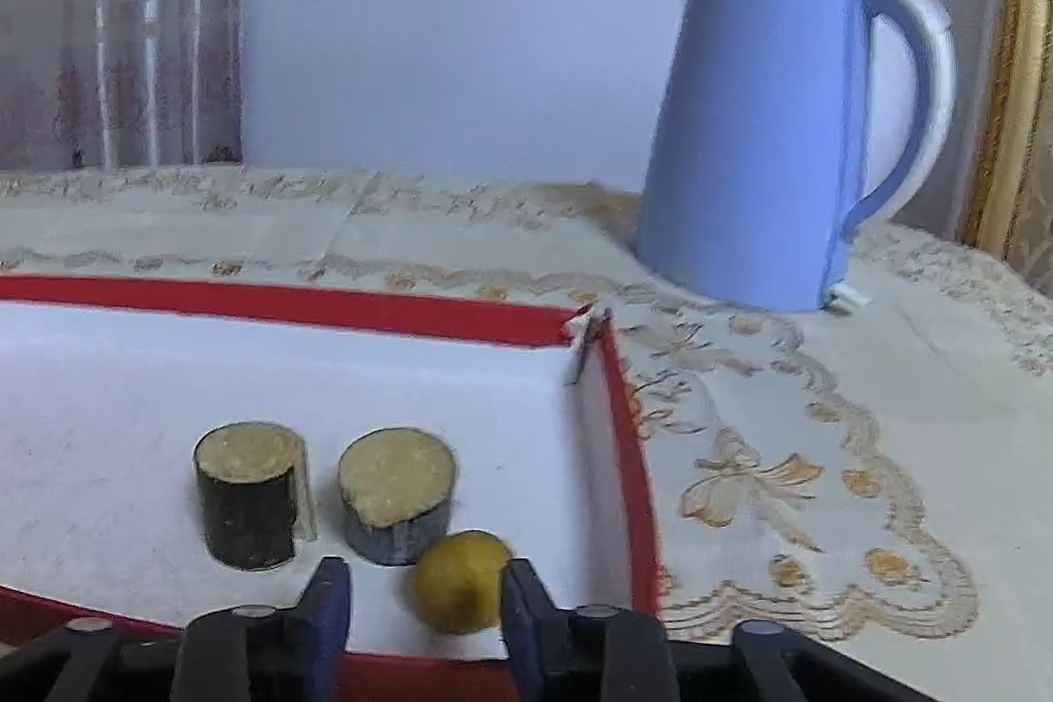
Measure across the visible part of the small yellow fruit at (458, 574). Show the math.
Actual span: about 2.9 cm
Edges: (447, 635), (467, 531)
Span in the image = sqrt((467 - 447)^2 + (635 - 531)^2) = 106 px
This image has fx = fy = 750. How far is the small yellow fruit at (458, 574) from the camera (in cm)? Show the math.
Distance = focal length * actual span / span in the image = 750 * 2.9 / 106 = 20.5 cm
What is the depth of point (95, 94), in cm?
110.6
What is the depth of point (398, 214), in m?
0.549
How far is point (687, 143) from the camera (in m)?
0.437
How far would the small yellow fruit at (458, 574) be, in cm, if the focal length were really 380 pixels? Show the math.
Distance = focal length * actual span / span in the image = 380 * 2.9 / 106 = 10.4 cm
